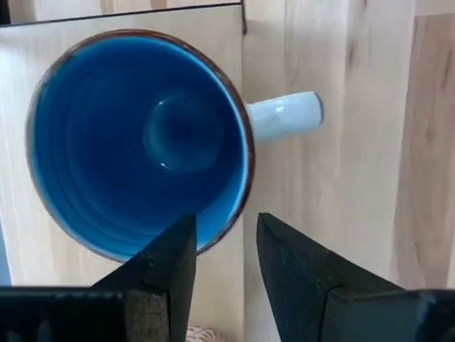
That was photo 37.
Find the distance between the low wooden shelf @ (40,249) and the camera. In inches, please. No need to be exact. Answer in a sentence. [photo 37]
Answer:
It's 9 in away.
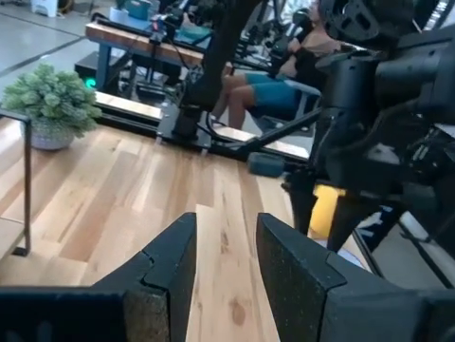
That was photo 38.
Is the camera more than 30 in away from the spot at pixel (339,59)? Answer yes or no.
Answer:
no
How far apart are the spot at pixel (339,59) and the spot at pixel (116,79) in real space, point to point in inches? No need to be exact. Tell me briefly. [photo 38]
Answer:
Looks like 88 in.
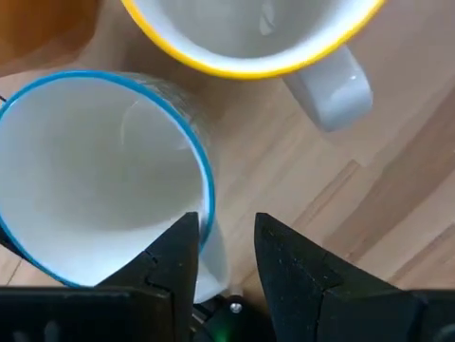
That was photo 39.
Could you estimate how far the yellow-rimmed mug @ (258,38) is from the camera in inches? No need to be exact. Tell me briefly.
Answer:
Looks like 7 in.
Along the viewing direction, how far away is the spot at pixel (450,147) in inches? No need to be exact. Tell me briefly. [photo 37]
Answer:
Maybe 9 in.
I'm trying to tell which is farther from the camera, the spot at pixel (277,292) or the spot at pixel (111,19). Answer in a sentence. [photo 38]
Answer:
That would be the spot at pixel (111,19).
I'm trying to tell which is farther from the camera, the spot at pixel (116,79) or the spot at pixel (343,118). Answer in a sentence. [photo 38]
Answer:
That's the spot at pixel (116,79).
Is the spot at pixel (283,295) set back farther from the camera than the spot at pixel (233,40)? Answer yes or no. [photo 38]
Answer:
no
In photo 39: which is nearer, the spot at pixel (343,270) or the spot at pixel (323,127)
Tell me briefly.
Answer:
The spot at pixel (343,270), it seems.
